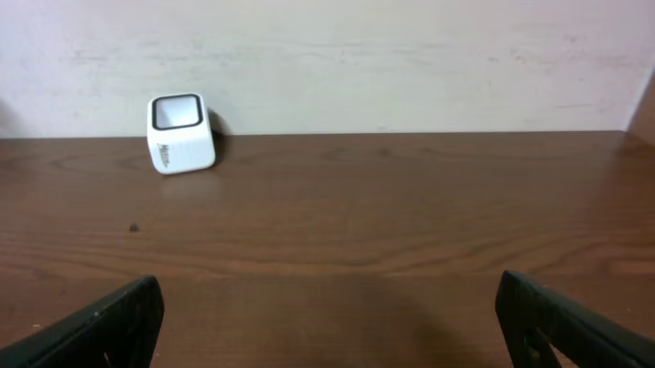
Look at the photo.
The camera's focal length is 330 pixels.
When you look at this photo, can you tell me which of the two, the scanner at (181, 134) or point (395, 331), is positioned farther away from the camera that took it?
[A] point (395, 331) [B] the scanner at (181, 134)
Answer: B
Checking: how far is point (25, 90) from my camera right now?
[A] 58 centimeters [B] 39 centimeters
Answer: A
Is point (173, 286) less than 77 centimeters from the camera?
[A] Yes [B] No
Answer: A
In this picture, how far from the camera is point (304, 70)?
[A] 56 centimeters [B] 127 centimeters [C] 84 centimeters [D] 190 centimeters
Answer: A
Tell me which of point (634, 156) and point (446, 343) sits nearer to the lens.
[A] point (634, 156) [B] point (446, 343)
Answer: B
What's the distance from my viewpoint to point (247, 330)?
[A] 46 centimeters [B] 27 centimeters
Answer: B
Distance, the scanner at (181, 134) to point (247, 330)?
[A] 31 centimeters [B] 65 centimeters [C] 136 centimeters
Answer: A
